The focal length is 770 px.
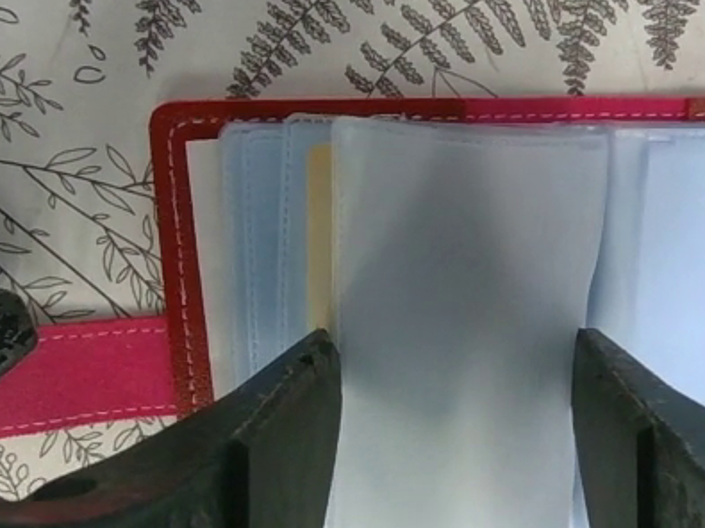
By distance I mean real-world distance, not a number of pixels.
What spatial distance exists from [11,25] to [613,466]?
0.125 m

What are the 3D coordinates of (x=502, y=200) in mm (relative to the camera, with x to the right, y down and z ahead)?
(27, -11, 135)

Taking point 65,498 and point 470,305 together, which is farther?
point 470,305

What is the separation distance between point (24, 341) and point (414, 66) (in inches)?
3.36

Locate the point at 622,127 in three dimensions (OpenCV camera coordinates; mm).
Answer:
(53, -27, 146)

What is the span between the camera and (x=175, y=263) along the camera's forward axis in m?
0.154

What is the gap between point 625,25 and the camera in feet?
0.466

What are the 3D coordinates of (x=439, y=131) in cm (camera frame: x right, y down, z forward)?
(1.6, -2.4, 13.6)

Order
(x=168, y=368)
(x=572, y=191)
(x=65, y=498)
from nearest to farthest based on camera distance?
1. (x=65, y=498)
2. (x=572, y=191)
3. (x=168, y=368)

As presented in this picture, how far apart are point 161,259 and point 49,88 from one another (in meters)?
0.037

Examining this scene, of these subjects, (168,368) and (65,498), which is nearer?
(65,498)

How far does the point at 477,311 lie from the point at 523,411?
0.075ft

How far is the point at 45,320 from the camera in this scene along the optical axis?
0.521 feet

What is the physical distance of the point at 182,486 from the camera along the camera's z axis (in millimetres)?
78

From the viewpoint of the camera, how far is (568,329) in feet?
0.473

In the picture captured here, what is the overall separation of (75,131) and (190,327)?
0.042 metres

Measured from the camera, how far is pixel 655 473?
8.0 cm

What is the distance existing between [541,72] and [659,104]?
0.081ft

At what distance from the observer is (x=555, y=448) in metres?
0.150

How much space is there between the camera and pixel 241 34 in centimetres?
14.3

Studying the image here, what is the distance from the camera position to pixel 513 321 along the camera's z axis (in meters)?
0.141

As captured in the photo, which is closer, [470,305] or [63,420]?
[470,305]

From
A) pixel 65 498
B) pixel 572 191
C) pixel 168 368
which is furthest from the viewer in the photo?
pixel 168 368
